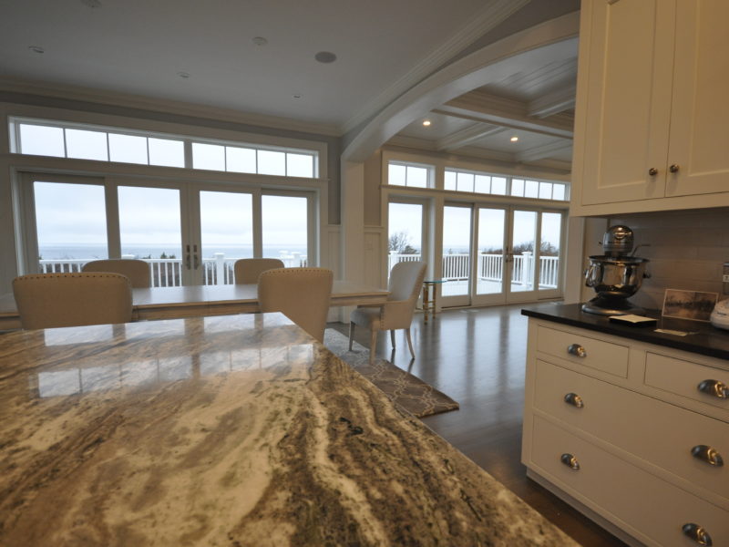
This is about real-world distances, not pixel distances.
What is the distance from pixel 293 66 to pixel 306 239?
7.32 feet

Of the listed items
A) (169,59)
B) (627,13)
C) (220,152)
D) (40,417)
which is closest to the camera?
(40,417)

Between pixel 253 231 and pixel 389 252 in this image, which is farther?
pixel 389 252

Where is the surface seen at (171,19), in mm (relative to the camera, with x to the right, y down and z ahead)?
(-1371, -1806, 2506)

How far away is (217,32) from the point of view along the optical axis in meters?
2.65

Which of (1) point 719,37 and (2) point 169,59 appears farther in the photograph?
(2) point 169,59

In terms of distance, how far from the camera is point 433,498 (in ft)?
1.17

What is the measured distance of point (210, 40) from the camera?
9.04 feet

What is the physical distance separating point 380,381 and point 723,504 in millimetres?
2008

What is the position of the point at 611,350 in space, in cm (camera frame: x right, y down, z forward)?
(92, 29, 131)

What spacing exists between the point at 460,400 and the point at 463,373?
1.87ft

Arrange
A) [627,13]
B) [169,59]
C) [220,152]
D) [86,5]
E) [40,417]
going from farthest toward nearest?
[220,152]
[169,59]
[86,5]
[627,13]
[40,417]

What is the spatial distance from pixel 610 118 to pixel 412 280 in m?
2.05

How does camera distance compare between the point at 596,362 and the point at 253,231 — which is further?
the point at 253,231

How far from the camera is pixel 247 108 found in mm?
4070

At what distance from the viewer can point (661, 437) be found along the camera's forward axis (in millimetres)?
1187

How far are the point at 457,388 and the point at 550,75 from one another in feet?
9.68

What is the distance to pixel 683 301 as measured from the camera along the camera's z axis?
145cm

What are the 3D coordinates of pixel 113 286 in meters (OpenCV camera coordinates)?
(-1.33, 0.07, 1.87)

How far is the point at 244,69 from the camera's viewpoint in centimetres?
321

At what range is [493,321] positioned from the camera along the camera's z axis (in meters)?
5.03

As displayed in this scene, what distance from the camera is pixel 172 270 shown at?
4262mm

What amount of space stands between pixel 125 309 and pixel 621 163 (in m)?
2.50
